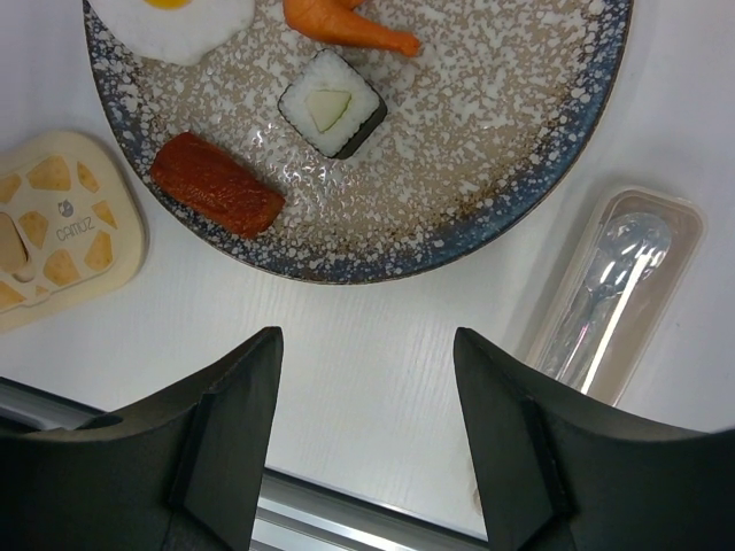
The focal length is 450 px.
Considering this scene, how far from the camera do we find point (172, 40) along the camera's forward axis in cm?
23.7

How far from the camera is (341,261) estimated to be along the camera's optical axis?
0.251 metres

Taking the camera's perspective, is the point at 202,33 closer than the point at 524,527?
No

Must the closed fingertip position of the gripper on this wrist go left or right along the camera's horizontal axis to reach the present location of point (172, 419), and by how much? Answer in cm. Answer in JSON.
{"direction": "left", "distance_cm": 3.2}

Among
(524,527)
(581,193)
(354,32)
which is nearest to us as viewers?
(524,527)

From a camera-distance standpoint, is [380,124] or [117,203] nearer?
[380,124]

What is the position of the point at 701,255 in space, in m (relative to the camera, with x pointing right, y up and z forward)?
(0.174, 0.013, 0.235)

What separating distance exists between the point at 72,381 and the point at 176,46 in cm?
23.9

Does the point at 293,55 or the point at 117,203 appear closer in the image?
the point at 293,55

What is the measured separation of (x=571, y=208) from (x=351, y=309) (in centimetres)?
13.5

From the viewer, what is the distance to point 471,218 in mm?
236

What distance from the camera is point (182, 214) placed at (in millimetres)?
253

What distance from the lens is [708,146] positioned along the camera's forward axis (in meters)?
0.222

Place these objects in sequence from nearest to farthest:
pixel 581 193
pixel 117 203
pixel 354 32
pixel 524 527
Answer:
pixel 524 527 → pixel 354 32 → pixel 581 193 → pixel 117 203

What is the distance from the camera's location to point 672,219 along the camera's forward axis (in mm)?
214

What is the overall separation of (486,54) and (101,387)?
0.325 metres

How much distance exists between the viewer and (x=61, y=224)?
28.1 centimetres

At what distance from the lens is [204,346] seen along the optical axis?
293mm

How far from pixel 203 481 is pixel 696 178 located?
26.0 centimetres

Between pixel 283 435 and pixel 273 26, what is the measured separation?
246 millimetres

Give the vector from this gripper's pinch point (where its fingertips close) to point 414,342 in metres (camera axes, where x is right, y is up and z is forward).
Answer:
(0.027, -0.018, 0.121)

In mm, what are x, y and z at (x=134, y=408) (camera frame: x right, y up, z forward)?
(-45, -24, 85)

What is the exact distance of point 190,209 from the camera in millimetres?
255

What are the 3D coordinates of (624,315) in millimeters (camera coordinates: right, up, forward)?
(130, -18, 231)

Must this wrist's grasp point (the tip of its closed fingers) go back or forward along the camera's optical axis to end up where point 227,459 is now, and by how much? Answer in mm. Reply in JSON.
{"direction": "back", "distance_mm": 54}

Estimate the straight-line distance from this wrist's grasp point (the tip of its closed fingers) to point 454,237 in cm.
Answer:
10.8

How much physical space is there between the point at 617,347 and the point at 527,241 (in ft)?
0.240
